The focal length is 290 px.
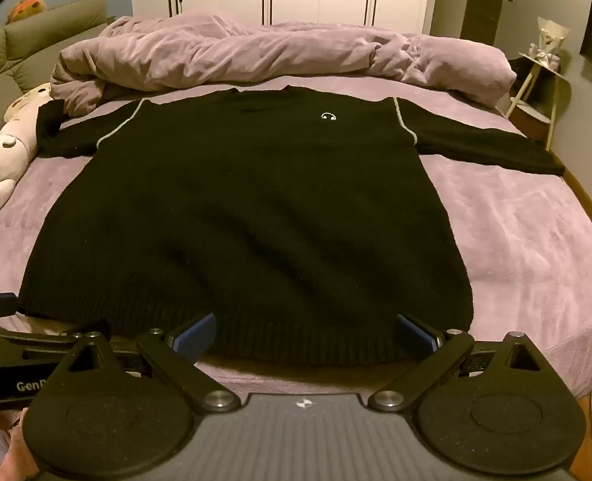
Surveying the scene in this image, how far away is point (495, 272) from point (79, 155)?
78.9cm

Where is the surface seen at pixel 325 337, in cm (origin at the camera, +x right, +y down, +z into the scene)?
(2.7, 8.9, 25.5)

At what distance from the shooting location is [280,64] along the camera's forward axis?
71.3 cm

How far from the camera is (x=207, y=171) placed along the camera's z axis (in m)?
0.40

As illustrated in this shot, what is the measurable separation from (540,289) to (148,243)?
0.50m

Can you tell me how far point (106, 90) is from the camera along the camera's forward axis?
2.322 ft

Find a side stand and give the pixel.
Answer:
(532,83)

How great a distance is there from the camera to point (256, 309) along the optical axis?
10.78 inches

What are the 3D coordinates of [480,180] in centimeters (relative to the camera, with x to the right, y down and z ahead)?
(31.3, -10.4, 41.0)

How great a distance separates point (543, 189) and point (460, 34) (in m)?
4.12

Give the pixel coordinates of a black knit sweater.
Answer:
(254, 217)

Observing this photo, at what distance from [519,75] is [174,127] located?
98.89 inches

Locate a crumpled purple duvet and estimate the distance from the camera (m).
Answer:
[261,52], 0.692 m

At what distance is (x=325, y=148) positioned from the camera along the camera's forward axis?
43.4 cm

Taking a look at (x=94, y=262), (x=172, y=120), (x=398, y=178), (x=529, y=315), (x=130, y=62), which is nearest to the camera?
(x=529, y=315)

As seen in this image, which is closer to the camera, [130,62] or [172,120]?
[172,120]

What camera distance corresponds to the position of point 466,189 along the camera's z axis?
39.5 cm

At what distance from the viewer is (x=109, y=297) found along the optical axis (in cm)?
28.0

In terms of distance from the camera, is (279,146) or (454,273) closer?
(454,273)

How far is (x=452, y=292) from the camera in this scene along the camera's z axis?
269mm
